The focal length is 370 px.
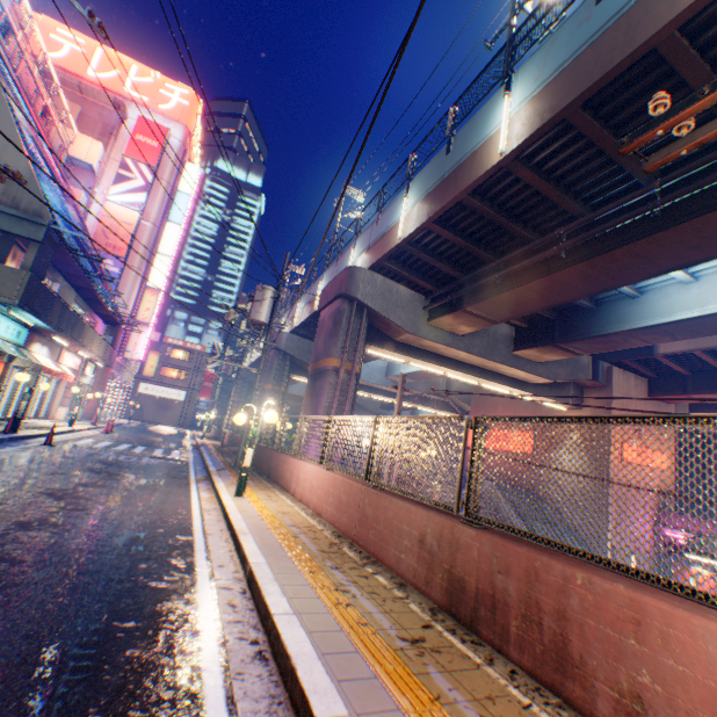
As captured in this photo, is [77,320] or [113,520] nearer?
[113,520]

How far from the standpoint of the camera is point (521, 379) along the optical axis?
70.0 feet

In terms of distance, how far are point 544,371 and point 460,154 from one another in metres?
13.3

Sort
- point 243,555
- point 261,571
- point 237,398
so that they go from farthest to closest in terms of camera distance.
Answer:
point 237,398 → point 243,555 → point 261,571

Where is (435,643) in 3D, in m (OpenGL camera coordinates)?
(0.74, -2.70, -3.47)

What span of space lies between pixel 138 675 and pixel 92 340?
75.9 feet

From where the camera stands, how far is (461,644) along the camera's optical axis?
354cm

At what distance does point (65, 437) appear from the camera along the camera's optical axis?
16.6 metres

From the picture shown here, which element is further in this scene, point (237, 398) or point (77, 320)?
point (237, 398)

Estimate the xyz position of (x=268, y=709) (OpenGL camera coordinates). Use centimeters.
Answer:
(-62, -244, -255)

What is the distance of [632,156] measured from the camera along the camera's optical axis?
876cm

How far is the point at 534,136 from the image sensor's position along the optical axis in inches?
341

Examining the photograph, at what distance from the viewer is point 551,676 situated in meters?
2.95

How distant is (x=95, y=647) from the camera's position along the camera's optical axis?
2.92 m

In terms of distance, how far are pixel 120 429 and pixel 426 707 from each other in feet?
103

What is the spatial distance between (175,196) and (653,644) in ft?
144

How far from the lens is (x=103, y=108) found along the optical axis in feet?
112

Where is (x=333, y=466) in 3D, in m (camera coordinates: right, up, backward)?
(-0.53, -2.37, -8.07)

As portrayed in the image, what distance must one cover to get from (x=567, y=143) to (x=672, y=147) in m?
7.91

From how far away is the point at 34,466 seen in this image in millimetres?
9302

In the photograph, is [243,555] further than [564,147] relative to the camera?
No

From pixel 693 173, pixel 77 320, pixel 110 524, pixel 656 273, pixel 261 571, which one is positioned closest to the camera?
pixel 261 571

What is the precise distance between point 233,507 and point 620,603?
22.6 feet
